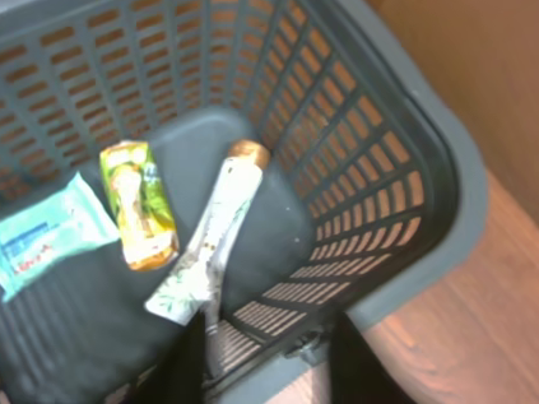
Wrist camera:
(1) If the box drawn around the gold cap @ [246, 149] is expanded until it covers the teal wipes pack too, which vertical edge of the box stays where it was, the left or right one?
Solution: right
(2) After rotating the image 360 degrees, does the gold cap @ [246, 149] appear to the left of the teal wipes pack?
Solution: no
